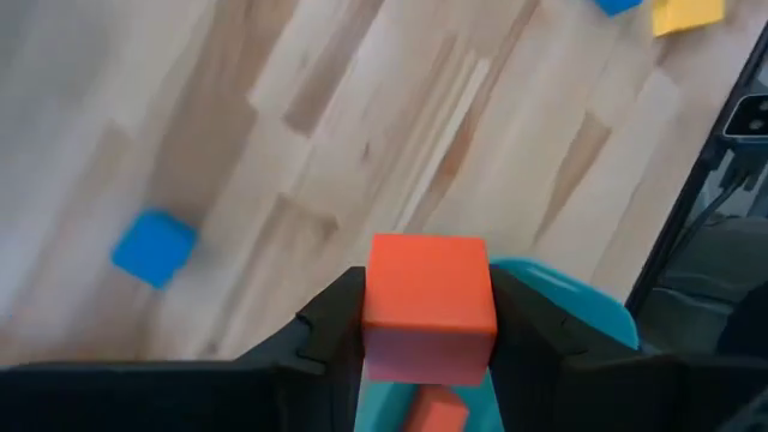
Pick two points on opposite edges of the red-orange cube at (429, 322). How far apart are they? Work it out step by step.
True size ≈ 3.8 cm
Edge pixels: (427, 382), (433, 236)
Apparent size = √((433 - 427)² + (382 - 236)²) = 146 px
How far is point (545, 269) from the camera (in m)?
0.223
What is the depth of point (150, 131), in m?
0.223
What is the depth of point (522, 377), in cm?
7.3
